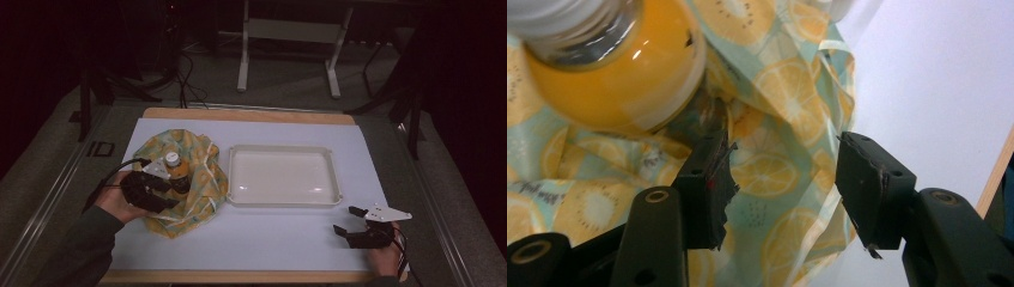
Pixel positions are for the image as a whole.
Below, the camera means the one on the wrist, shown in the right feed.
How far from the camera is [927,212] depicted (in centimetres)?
6.3

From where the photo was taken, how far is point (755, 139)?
0.659 feet

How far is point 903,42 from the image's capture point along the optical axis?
0.744 feet

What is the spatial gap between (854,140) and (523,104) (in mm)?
181

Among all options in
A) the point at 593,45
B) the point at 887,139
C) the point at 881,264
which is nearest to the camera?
the point at 593,45

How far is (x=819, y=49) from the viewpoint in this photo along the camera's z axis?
0.558ft

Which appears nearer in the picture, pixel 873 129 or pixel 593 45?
pixel 593 45

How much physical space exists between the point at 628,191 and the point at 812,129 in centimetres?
10.9

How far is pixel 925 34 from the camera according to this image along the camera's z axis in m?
0.228

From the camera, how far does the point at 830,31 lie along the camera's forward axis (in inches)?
6.93

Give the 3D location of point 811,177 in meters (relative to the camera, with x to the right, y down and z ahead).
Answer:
(0.031, 0.021, 0.161)

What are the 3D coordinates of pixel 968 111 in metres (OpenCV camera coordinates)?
(0.174, -0.027, 0.214)

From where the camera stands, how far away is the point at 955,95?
21.7cm

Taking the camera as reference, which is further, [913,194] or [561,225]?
[561,225]

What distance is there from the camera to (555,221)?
0.431ft

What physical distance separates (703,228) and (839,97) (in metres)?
0.124

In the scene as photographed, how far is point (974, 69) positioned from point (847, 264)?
0.645ft

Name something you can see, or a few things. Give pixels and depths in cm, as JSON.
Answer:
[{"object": "fruit-print cloth", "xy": [776, 174], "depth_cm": 17.4}, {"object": "orange bottle", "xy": [619, 77], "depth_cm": 7.6}]
